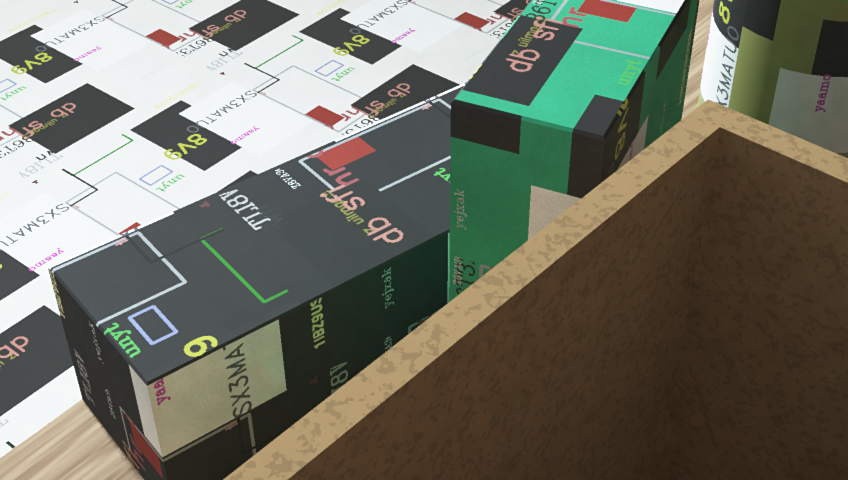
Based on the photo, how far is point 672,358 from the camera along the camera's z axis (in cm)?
36.5

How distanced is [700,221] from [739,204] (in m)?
0.013

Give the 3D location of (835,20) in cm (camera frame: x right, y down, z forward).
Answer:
(13.6, -7.3, 41.8)

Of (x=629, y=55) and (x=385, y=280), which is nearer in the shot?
(x=629, y=55)

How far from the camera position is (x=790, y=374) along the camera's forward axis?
1.123ft

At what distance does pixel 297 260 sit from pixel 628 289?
5.94 inches

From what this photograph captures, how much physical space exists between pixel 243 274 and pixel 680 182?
172 millimetres

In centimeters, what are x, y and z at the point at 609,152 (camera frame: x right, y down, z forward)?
(4.7, -2.2, 31.9)

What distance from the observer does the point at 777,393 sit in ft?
1.145

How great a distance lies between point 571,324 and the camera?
299 mm

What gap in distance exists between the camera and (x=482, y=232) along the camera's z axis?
0.346 meters

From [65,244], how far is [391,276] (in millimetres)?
1410

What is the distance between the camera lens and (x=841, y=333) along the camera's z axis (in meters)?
0.323

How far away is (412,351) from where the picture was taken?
257 millimetres

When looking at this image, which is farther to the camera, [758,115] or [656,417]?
[758,115]

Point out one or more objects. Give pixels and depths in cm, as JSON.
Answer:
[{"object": "box", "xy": [261, 296], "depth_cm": 42.0}]

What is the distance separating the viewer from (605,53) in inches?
13.37
